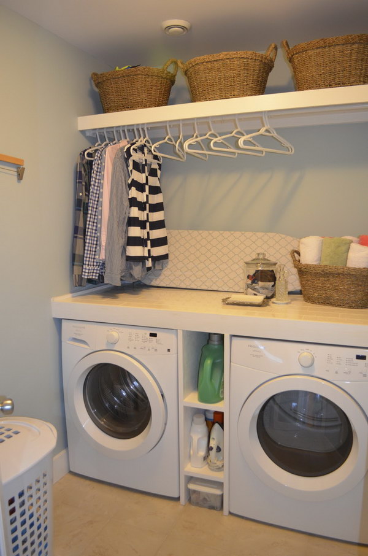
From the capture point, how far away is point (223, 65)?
6.37ft

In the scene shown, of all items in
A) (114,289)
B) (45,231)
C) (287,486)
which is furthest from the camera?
(114,289)

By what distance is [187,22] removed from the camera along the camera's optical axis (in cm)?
198

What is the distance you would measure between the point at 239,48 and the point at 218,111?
597 millimetres

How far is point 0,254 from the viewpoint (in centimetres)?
187

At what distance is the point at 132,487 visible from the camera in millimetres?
2164

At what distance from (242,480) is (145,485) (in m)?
0.51

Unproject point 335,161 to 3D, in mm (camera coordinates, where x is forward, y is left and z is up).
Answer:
(2295, -809, 625)

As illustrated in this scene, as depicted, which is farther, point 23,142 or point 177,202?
point 177,202

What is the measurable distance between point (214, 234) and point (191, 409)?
1.02 metres

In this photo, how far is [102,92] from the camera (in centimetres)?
227

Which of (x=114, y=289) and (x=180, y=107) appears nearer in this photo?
(x=180, y=107)

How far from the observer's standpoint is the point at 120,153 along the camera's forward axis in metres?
2.15

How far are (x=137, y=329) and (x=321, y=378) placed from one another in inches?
33.4

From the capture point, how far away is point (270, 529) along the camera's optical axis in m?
1.92

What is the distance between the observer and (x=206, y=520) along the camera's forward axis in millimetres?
1973

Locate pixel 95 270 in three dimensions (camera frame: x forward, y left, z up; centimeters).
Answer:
(224, 46, 4)

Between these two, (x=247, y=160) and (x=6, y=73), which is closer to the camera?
(x=6, y=73)

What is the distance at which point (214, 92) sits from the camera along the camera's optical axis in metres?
2.01

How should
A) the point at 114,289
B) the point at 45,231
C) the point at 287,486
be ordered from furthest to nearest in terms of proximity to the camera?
the point at 114,289
the point at 45,231
the point at 287,486

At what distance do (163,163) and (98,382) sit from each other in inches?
54.3

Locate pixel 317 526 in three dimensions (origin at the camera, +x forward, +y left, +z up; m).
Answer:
(1.85, -0.57, -1.07)

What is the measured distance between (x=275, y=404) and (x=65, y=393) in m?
1.07
